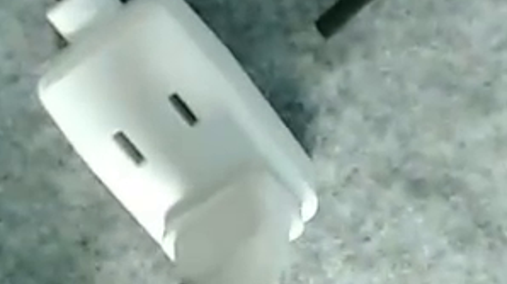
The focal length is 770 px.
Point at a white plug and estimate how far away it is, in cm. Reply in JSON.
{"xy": [153, 102], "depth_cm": 12.3}
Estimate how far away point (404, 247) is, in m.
0.141
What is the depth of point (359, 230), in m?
0.140
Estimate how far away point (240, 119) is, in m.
0.124
